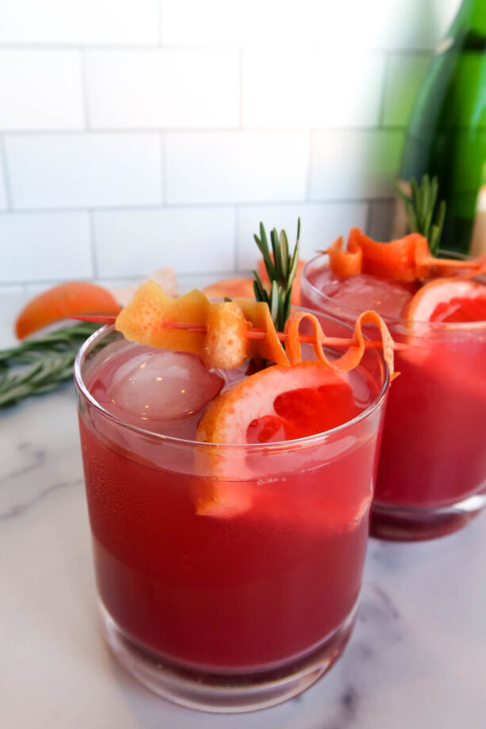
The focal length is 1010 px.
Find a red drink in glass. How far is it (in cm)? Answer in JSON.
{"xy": [237, 555], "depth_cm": 26.0}
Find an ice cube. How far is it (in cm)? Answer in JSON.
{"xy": [162, 385], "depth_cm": 28.3}
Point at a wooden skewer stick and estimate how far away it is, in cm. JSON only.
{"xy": [250, 333], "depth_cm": 27.2}
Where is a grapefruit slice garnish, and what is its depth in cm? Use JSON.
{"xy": [263, 423], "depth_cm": 26.6}
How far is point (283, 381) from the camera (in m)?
0.268
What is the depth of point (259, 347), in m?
0.278
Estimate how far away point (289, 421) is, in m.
0.269
